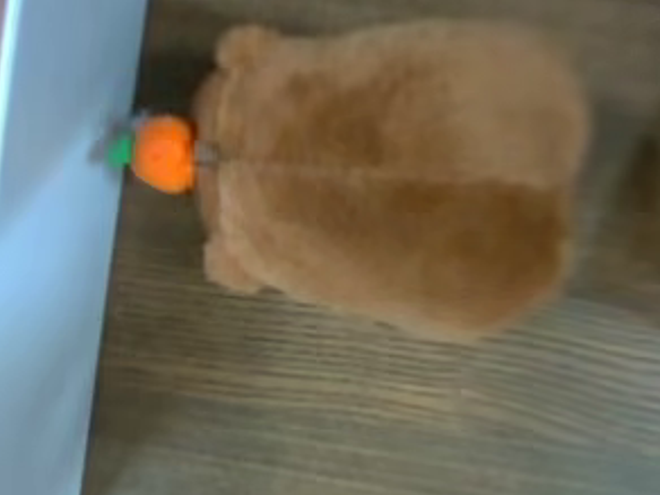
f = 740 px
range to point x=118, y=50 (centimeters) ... 23.2
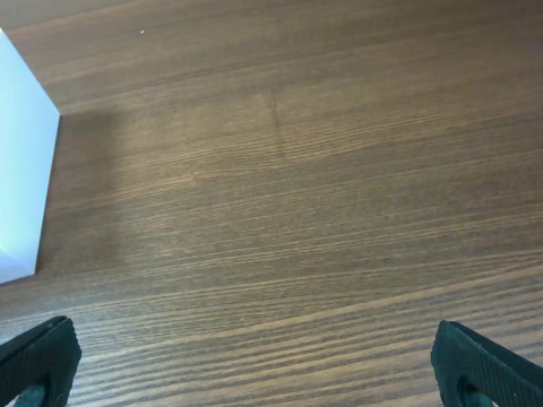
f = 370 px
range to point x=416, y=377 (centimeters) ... 19.1
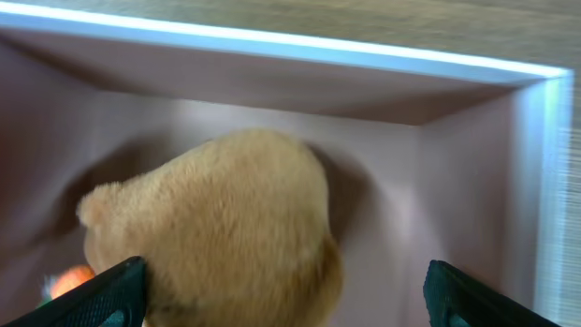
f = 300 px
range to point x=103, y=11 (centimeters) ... 18.1
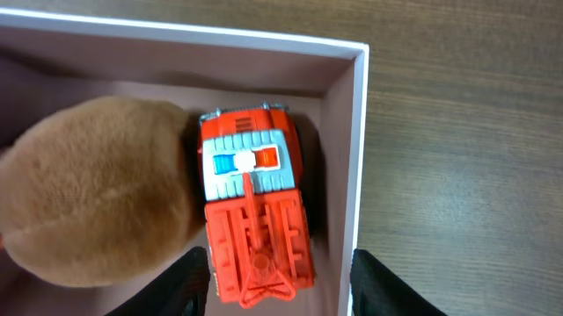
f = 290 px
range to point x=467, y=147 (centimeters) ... 20.8
